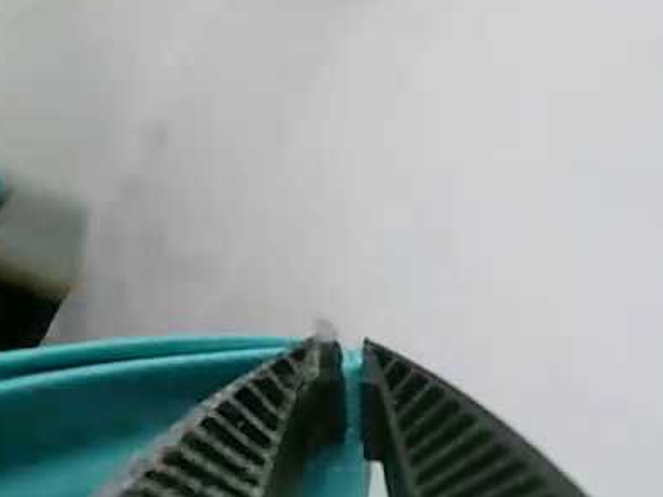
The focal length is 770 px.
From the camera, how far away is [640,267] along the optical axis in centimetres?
39.8

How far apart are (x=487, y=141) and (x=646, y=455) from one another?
0.807 feet

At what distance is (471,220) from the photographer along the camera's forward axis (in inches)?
20.42

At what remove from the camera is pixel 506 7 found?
56.2 centimetres

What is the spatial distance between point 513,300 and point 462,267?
5.5 centimetres

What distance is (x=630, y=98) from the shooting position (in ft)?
1.439

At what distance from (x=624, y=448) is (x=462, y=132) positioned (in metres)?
0.265

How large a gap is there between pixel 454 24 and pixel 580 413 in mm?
344

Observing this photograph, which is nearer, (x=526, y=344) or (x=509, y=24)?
(x=526, y=344)

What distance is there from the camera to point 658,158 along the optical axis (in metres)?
0.410

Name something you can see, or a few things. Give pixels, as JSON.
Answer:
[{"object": "teal shirt", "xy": [24, 440]}]

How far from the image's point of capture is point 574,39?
19.43 inches

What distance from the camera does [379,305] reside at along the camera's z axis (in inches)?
22.54

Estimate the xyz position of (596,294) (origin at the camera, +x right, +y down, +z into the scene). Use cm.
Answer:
(14.6, 2.6, 41.5)

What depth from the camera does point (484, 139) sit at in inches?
21.02

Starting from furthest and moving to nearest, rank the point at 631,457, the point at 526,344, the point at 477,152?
the point at 477,152 → the point at 526,344 → the point at 631,457

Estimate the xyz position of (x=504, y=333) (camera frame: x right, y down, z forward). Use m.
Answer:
(0.105, 0.052, 0.461)
